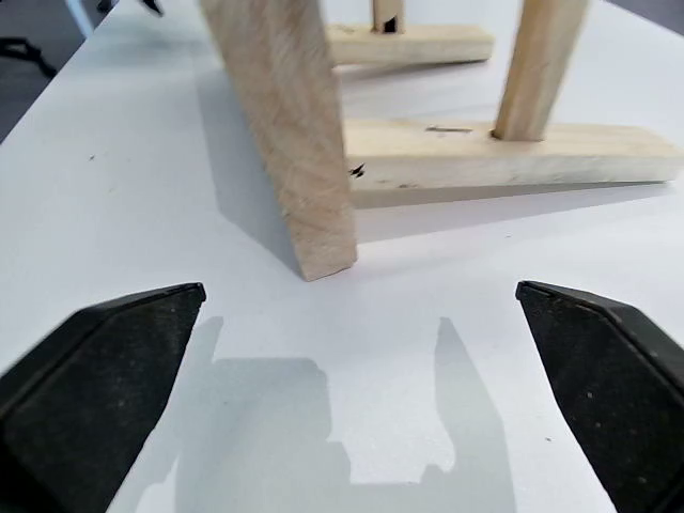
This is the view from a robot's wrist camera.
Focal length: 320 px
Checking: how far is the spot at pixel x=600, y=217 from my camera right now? 17.8 centimetres.
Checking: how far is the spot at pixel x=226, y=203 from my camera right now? 18.2 centimetres.
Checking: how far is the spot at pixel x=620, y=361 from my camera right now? 6.1 centimetres.
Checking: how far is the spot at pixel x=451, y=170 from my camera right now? 17.0 centimetres.
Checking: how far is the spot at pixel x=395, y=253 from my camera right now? 15.9 centimetres.
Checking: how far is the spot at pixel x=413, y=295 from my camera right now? 14.4 centimetres.
